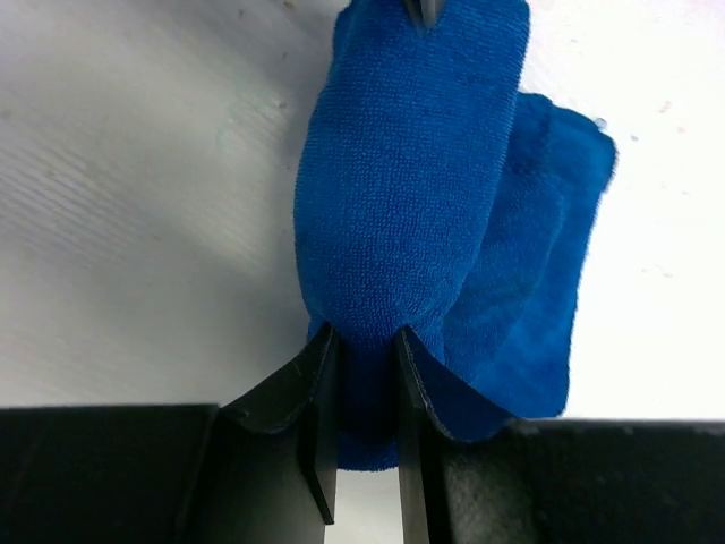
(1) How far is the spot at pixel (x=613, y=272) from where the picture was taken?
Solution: 8.6 inches
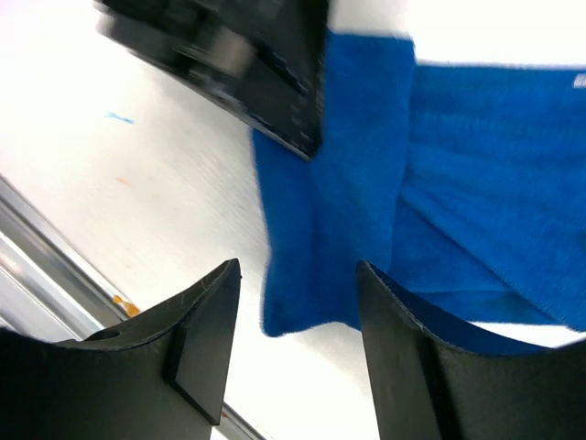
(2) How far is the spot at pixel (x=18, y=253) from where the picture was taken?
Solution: 9.1 inches
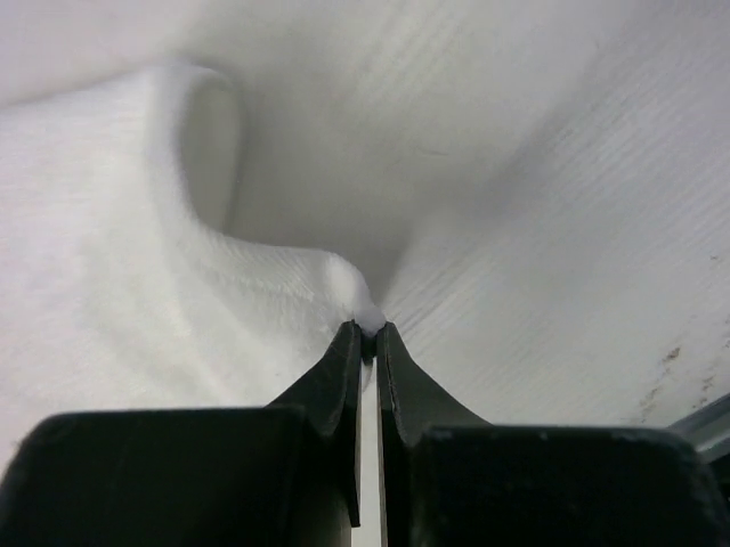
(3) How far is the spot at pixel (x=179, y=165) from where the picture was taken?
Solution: 7.3 inches
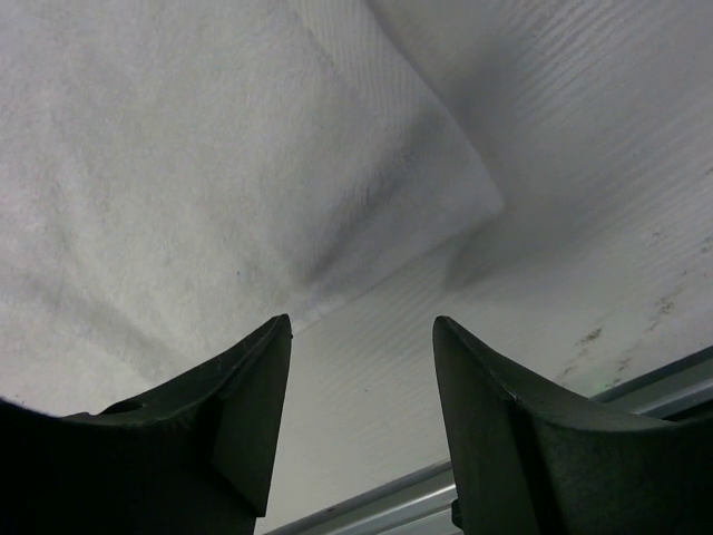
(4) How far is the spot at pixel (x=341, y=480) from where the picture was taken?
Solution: 9.7 inches
